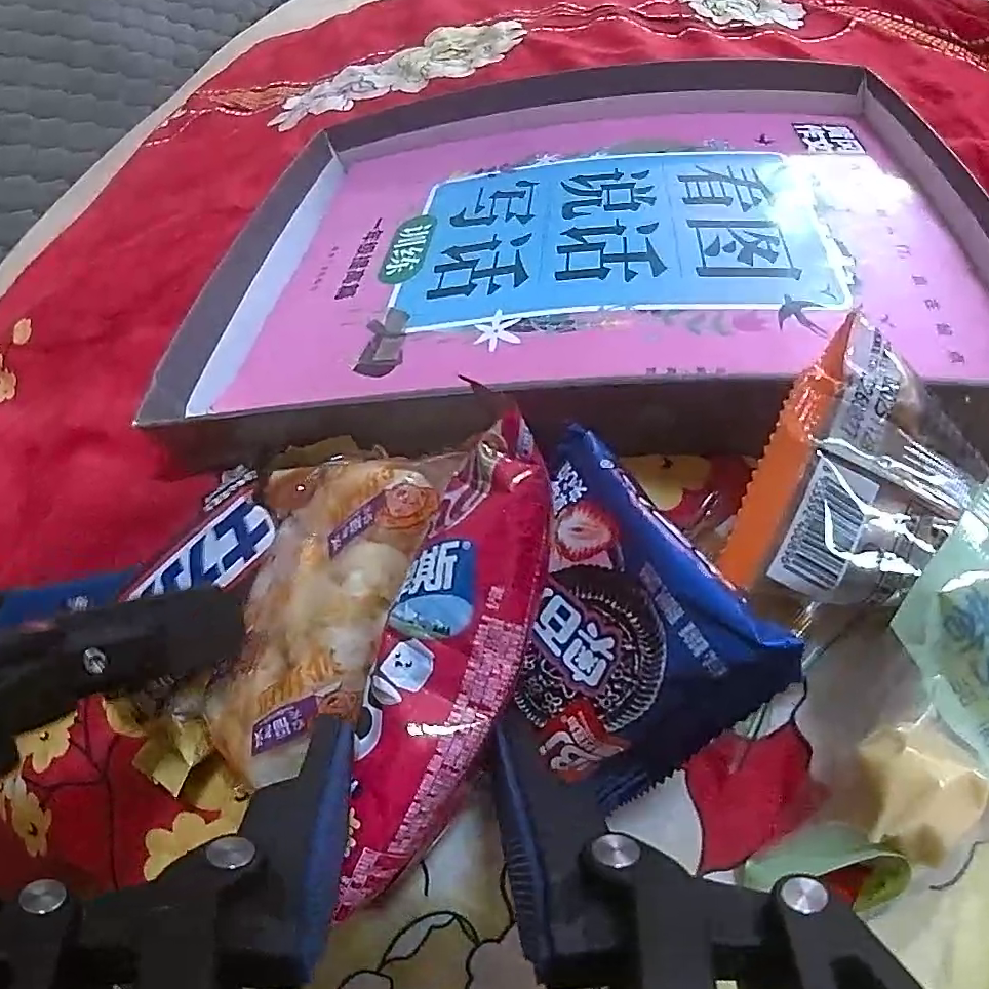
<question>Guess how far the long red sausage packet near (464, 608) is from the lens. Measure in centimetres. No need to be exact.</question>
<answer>11 cm</answer>
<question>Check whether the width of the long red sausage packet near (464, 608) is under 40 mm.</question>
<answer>yep</answer>
